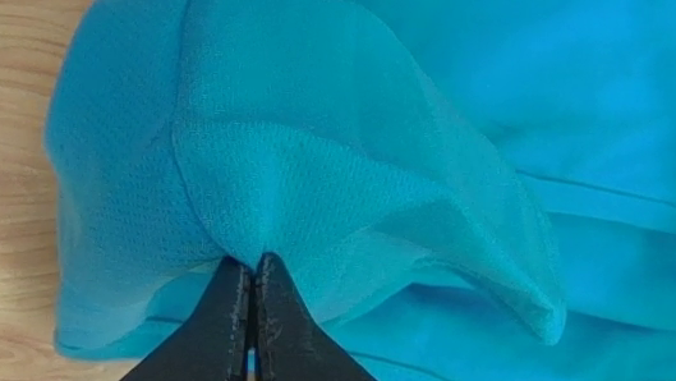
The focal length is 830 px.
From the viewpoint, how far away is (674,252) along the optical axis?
0.352 meters

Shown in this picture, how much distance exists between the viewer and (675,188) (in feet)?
1.155

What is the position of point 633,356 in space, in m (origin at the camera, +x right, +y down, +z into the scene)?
(0.117, 0.066, 0.347)

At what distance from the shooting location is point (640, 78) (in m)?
0.349

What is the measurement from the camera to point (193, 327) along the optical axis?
0.106 meters

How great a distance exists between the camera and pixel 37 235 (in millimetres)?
282

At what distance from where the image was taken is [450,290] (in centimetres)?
32.1

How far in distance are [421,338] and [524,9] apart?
0.437 feet

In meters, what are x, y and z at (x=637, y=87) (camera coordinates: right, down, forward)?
(0.120, -0.042, 0.348)

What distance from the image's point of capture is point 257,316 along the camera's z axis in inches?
4.51

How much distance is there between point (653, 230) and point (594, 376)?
63mm

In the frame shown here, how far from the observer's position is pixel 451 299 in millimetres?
321

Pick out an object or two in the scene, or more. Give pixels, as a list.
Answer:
- teal t-shirt [504,142]
